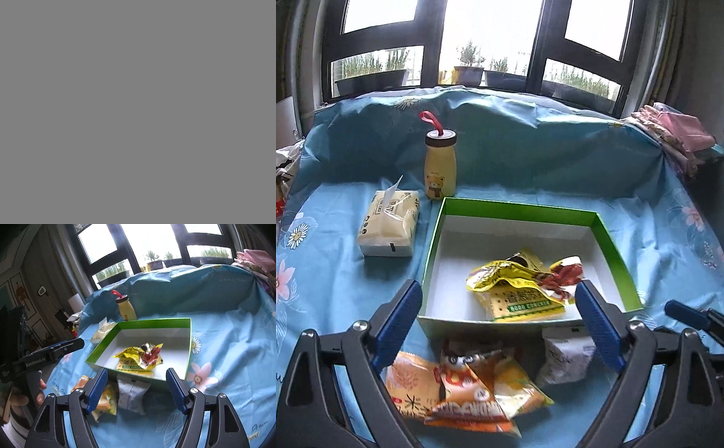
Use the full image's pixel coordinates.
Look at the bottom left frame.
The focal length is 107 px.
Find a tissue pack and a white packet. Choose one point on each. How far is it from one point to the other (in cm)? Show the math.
Tissue pack: pixel (103, 330), depth ≈ 43.4 cm
White packet: pixel (132, 394), depth ≈ 18.0 cm
Offset in the image plane ≈ 19.6 cm
Depth offset = 43.4 - 18.0 = 25.4 cm
Distance = √(offset in the image plane² + depth offset²) = √(19.6² + 25.4²) = 32.1 cm
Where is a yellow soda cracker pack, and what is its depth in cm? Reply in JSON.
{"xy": [131, 360], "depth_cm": 29.0}
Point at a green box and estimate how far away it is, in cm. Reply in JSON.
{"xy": [155, 322], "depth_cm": 33.4}
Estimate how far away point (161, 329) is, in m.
0.342
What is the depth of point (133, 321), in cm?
37.2
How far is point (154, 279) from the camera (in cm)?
47.4
